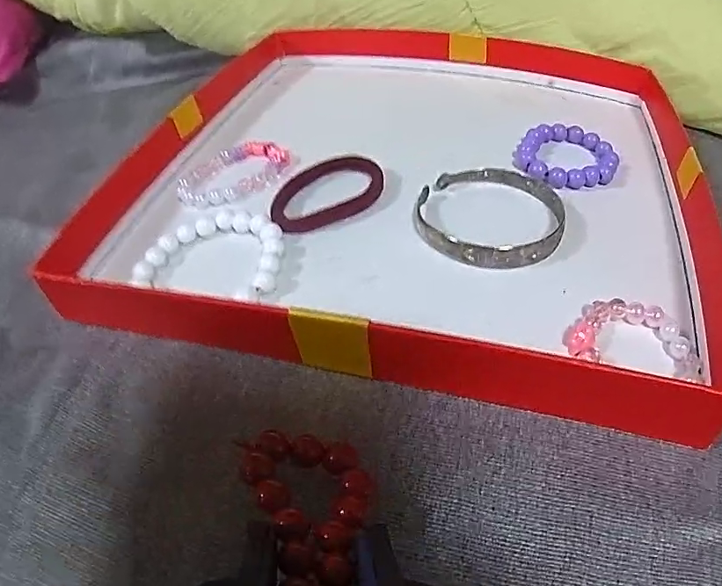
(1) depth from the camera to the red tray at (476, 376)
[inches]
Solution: 6.1
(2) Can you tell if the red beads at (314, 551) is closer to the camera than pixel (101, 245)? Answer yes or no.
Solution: yes
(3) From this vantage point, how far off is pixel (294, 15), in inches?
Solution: 14.0
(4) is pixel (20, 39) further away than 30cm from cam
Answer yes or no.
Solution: yes
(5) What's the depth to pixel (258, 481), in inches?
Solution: 5.2
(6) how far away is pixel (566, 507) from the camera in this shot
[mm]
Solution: 137
